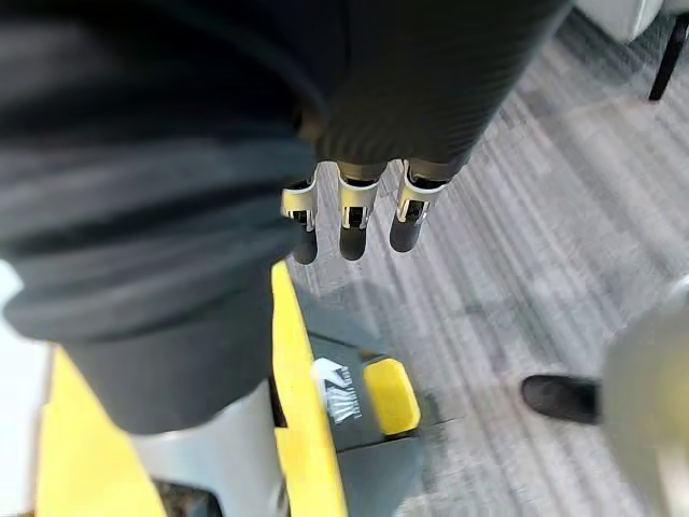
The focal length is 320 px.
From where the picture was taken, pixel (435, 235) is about 0.664m away.
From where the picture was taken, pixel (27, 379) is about 0.391m away.
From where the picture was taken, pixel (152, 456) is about 0.059m away.
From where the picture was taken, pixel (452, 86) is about 0.061m away.
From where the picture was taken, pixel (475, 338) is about 0.581m away.
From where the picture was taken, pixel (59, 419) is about 0.344m away.
